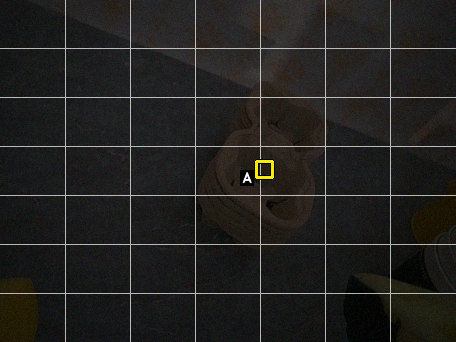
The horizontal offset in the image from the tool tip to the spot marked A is 82mm to the right.
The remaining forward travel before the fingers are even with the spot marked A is 322mm.
